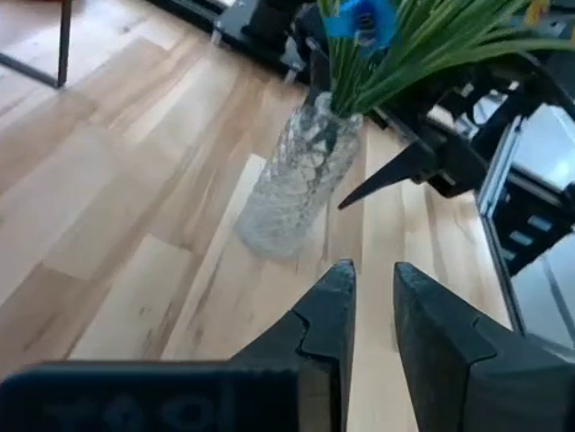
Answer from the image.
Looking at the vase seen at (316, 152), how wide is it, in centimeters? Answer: 5.0 centimeters
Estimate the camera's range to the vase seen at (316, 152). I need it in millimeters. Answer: 264 millimeters
